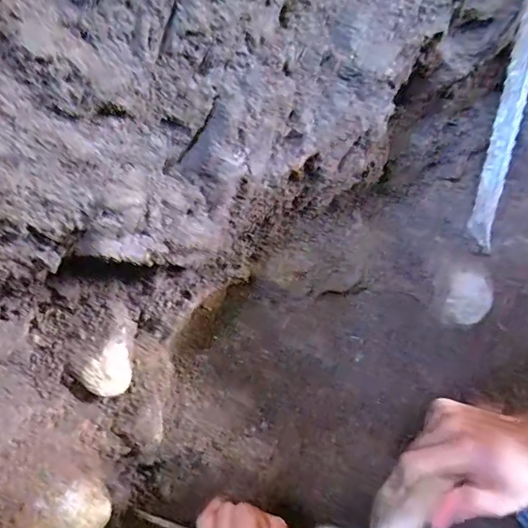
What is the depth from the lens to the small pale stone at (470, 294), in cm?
60.3
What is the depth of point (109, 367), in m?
0.399
